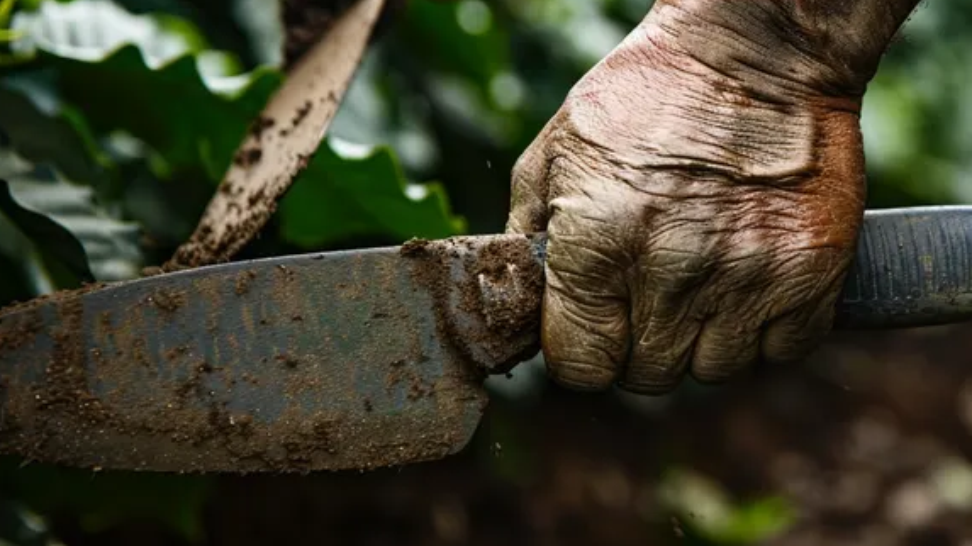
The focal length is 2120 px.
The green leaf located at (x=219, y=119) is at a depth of 0.624 metres.
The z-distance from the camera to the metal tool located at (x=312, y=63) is 0.618 metres.
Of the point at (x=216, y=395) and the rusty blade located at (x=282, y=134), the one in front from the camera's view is the point at (x=216, y=395).
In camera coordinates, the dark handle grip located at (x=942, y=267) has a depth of 0.527 metres.
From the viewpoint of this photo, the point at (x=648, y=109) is 0.510 metres away.
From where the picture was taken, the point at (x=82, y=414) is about 0.495 metres away.
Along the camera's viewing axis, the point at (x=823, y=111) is 0.523 metres out.
